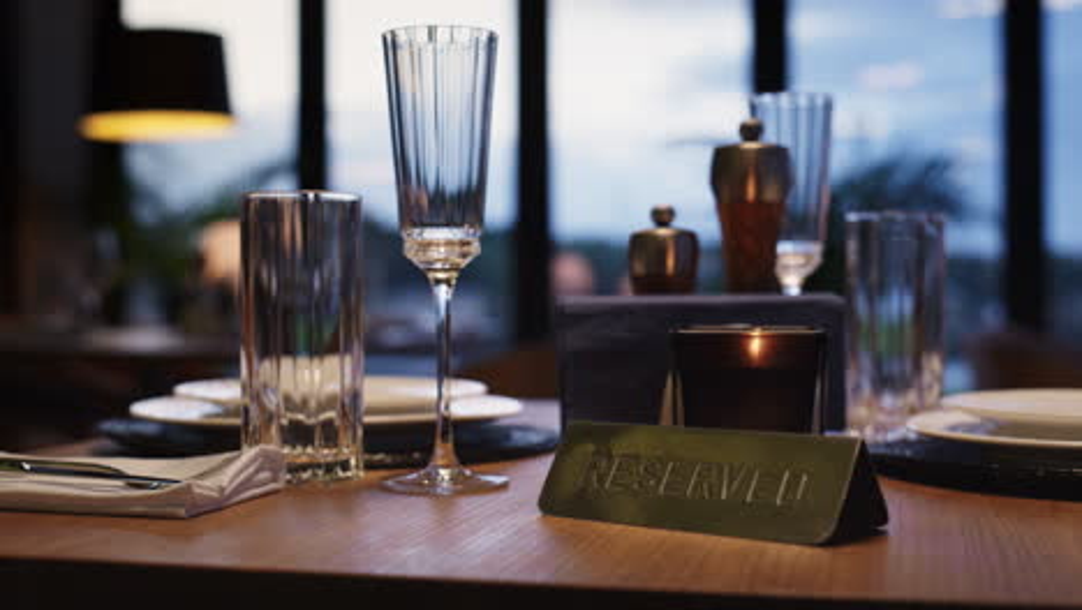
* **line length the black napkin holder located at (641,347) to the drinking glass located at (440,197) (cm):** 19
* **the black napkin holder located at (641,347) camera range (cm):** 106
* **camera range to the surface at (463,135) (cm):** 92
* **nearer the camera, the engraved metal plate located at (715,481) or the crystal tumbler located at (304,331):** engraved metal plate
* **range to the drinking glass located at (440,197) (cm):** 92
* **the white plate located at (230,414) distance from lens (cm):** 106
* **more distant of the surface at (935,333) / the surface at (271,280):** surface at (935,333)
